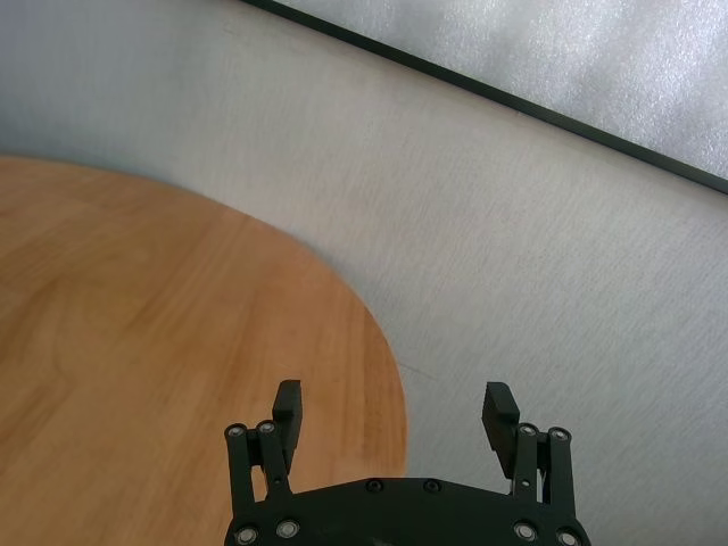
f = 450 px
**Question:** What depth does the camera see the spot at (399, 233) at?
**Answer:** Along the camera's viewing axis, the spot at (399, 233) is 0.553 metres out.

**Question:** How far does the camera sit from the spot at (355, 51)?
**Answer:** In camera coordinates, the spot at (355, 51) has a depth of 0.486 metres.

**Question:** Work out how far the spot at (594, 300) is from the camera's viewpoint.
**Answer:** The distance from the camera to the spot at (594, 300) is 0.523 metres.

